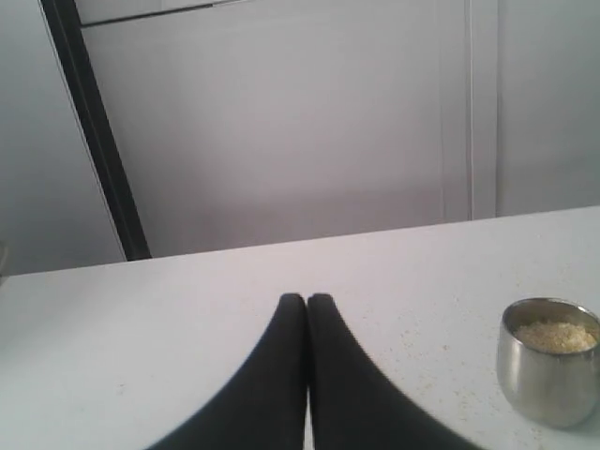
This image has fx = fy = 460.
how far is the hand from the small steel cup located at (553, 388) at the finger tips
27.9 cm.

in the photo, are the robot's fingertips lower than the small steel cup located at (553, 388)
No.

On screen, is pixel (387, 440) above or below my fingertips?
Below.

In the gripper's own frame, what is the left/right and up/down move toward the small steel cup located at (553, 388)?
17.2 cm right and 15.7 cm down.

